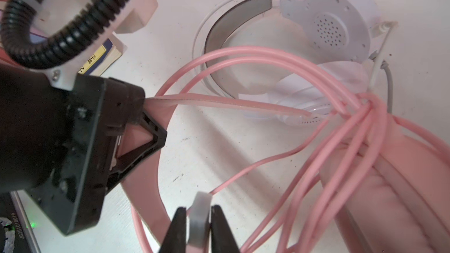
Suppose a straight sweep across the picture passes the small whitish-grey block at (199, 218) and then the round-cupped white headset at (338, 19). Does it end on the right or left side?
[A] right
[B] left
[A]
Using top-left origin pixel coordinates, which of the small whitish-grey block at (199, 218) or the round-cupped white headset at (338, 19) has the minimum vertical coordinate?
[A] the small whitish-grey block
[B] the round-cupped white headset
[B]
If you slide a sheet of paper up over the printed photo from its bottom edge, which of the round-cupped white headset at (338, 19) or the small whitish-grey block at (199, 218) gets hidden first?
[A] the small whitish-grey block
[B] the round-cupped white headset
[A]
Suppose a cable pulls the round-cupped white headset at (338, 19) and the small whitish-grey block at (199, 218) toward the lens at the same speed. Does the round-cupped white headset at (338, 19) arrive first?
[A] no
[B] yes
[A]
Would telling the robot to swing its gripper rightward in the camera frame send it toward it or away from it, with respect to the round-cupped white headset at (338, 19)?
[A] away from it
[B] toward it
[B]
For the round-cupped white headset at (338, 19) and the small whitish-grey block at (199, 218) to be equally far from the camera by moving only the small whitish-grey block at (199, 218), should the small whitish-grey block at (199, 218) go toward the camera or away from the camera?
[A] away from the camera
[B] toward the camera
[A]
